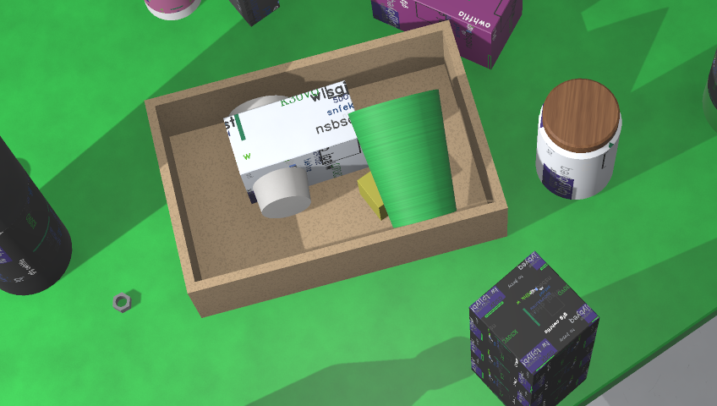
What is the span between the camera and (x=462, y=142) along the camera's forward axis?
1520mm

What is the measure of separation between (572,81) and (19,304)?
566mm

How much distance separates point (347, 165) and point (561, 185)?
205 millimetres

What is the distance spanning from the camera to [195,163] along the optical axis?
1.534 metres

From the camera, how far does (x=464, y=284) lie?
4.824 feet

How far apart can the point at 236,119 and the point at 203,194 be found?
97 millimetres

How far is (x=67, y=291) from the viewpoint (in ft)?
4.918

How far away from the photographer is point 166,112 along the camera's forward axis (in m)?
1.498

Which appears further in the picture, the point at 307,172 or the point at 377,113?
the point at 307,172

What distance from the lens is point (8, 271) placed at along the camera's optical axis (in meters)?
1.435

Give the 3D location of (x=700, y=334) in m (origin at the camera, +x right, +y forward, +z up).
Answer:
(0.460, 2.102, -0.177)

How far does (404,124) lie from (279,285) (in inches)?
7.72

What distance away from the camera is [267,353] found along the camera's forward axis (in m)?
1.461

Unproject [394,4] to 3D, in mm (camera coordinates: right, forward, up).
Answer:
(35, 1528, 194)

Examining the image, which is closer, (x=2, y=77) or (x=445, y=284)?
(x=445, y=284)

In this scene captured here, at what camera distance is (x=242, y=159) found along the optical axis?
4.754 feet
